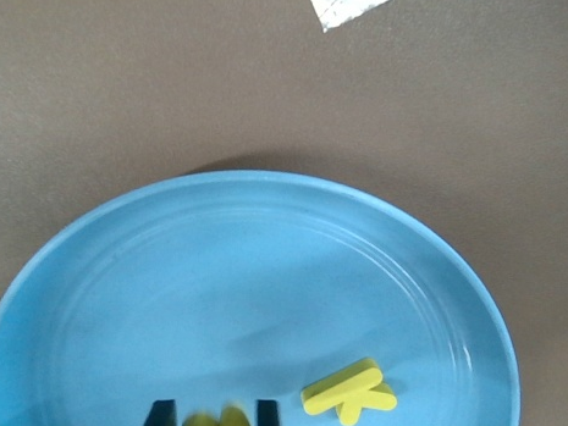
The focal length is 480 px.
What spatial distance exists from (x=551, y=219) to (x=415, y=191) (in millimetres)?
52

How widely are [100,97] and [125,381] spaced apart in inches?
4.27

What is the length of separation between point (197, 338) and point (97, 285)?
43 millimetres

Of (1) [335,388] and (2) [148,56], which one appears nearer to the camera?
(2) [148,56]

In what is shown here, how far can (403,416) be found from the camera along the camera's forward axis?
0.628 ft

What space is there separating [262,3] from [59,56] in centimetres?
6.9

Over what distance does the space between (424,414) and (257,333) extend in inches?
3.02

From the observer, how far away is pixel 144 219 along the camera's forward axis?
0.513 ft

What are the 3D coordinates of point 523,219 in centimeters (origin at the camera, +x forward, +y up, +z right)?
(18.0, -0.3, 8.7)

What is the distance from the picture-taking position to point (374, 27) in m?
0.16

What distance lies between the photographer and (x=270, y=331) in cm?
17.9

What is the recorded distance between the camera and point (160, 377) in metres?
0.18

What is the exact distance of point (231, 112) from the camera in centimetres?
16.4

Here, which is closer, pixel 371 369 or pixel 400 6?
pixel 400 6

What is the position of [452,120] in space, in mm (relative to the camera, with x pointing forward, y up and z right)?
(169, 31, 57)

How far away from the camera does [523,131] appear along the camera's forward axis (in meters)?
0.17

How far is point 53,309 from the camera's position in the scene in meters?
0.16

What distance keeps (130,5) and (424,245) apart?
0.403 feet

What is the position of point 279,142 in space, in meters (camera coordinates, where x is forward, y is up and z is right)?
(0.167, 0.024, -0.002)

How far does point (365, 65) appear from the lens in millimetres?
163
